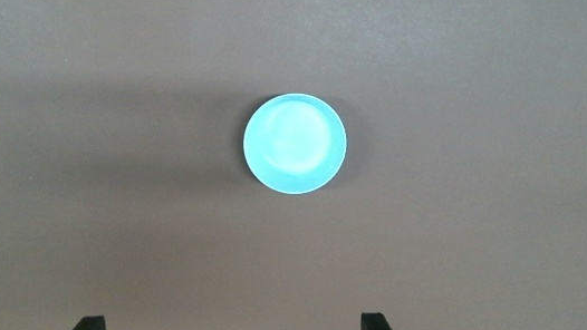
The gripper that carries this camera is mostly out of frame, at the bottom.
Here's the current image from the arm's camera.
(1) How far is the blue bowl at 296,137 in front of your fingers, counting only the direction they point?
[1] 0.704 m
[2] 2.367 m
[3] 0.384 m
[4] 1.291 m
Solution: 3
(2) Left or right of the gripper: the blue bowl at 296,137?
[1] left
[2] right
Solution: 2
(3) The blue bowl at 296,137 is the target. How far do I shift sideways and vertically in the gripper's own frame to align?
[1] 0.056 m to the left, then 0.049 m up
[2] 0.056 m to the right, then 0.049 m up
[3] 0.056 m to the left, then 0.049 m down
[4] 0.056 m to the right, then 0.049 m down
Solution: 2
